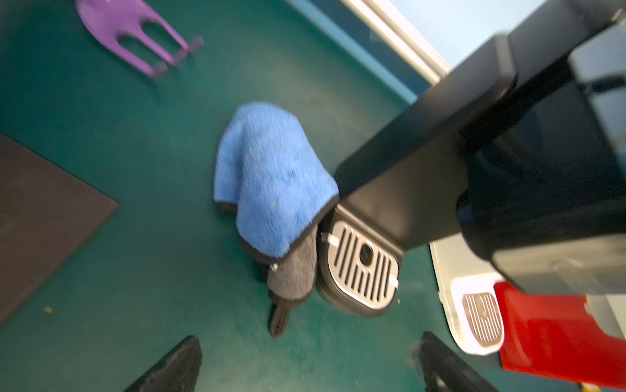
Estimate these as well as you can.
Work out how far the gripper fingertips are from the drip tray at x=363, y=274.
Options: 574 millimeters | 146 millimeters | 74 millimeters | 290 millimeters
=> 146 millimeters
